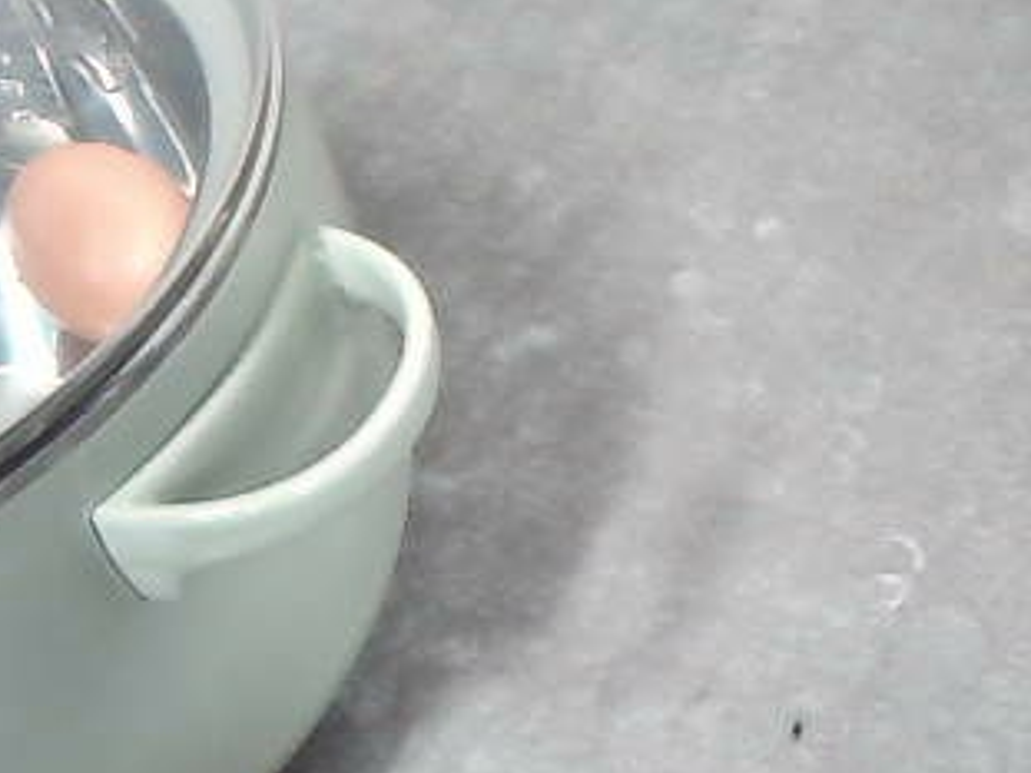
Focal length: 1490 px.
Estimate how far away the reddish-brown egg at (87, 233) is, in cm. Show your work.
Physical size ≈ 4.2 cm
Edge pixels: (31, 290), (157, 163)
Apparent size = √((157 - 31)² + (290 - 163)²) = 179 px
Depth = focal length · physical size / apparent size = 1490 · 4.2 / 179 = 35.0 cm
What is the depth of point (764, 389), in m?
0.401
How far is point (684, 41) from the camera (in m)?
0.485
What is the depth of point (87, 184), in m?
0.344
